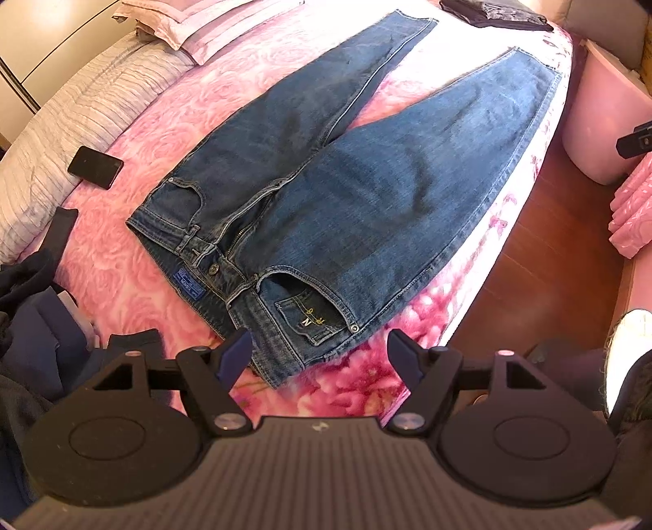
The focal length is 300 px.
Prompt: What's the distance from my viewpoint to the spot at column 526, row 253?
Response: The camera is 34.4 in from the spot at column 526, row 253.

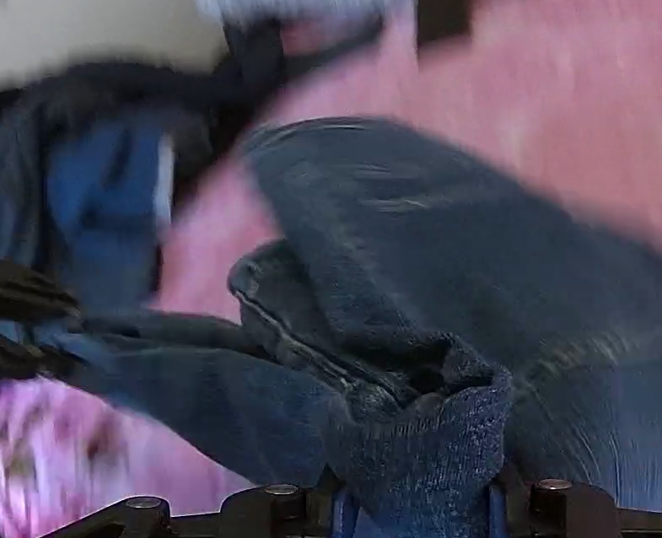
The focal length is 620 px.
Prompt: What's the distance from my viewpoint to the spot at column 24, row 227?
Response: The camera is 26.3 in from the spot at column 24, row 227.

